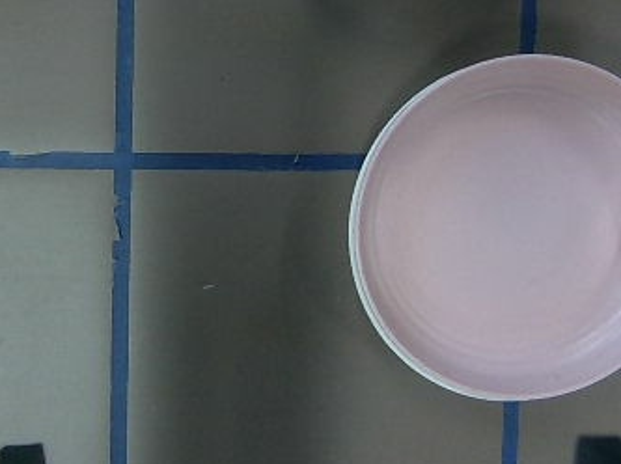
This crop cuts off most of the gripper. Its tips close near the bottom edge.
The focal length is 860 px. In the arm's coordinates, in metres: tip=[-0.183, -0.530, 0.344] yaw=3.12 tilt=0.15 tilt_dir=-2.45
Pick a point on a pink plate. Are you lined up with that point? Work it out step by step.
Pink plate: pixel (524, 241)
Going straight down, the gripper lands at: (194, 240)
Offset right in the picture ≈ 0.199 m
Offset up in the picture ≈ -0.006 m
Picture right, in the arm's axes = (cos(yaw), sin(yaw)) = (cos(3.12), sin(3.12)) = (-1.000, 0.022)
Picture up, in the arm's axes = (-sin(yaw), cos(yaw)) = (-0.022, -1.000)
Move = offset right × picture right + offset up × picture up = 0.199 × (-1.000, 0.022) + (-0.006) × (-0.022, -1.000) = (-0.199, 0.010) m
Target = tip + move = (-0.183, -0.530) + (-0.199, 0.010) = (-0.382, -0.520) m
Length of the move = √((-0.199)² + 0.010²) = 0.199 m
Lined up (within 0.02 m)? 0.199 ≥ 0.02, so no
